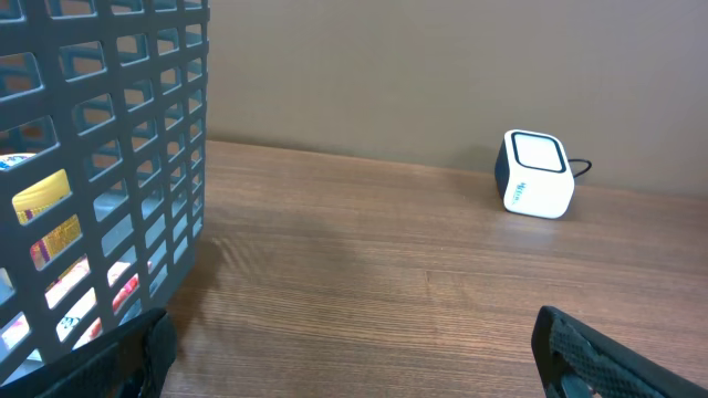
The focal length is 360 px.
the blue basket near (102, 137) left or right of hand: left
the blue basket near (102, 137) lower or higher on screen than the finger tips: higher
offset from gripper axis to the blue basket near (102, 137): 112 mm left; 27 mm up
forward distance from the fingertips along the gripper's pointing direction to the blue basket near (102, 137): 84 mm
